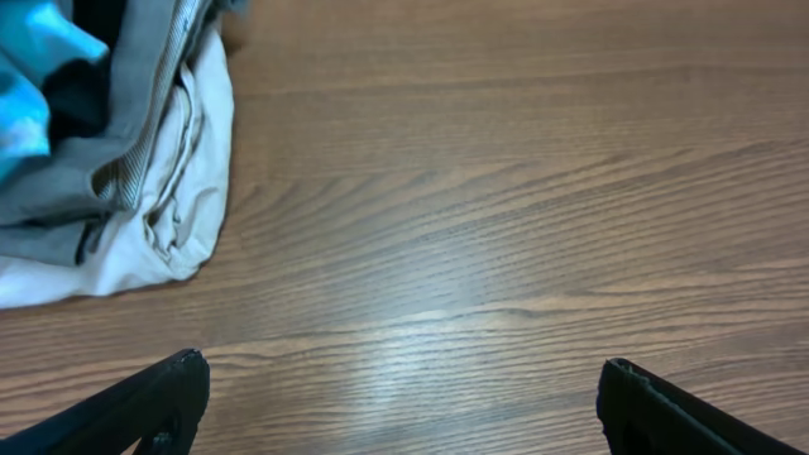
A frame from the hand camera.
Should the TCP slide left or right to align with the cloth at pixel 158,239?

Left.

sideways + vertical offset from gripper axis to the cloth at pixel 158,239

Left: 168 mm and down: 57 mm.

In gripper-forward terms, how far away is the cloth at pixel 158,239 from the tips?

175 mm.

